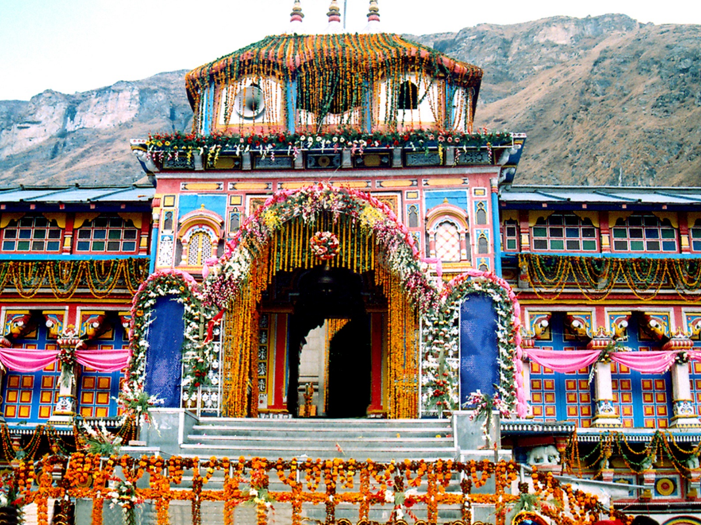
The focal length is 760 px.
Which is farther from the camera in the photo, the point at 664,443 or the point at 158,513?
the point at 664,443

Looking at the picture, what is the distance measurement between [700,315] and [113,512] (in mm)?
16178

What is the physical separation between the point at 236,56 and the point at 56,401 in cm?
1122

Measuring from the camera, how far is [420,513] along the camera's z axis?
44.7 feet

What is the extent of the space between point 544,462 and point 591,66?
5559cm

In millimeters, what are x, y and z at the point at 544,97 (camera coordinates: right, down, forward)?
(17271, -14727, 68137)

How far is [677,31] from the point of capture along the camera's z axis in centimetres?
6337

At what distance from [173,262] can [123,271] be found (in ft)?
8.06

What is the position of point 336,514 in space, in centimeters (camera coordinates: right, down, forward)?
(-25, 455, 1378)

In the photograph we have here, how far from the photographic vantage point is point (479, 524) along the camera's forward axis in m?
12.7

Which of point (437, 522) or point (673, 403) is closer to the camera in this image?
point (437, 522)

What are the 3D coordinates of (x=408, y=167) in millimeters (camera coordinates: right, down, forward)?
(1538, -2515, 20101)

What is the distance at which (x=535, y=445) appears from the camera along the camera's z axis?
1951 centimetres

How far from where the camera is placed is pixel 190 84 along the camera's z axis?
75.2 ft

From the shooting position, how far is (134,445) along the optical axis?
1585 cm

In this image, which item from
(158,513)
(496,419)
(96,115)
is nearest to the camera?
(158,513)

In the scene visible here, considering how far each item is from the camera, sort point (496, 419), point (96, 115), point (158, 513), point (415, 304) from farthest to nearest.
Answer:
point (96, 115)
point (415, 304)
point (496, 419)
point (158, 513)

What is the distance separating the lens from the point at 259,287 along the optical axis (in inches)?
770

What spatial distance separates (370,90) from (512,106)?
52428 millimetres

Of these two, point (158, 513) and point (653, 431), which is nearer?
point (158, 513)

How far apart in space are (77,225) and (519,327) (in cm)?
1300

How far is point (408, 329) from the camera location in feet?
62.0

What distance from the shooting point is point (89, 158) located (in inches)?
2732
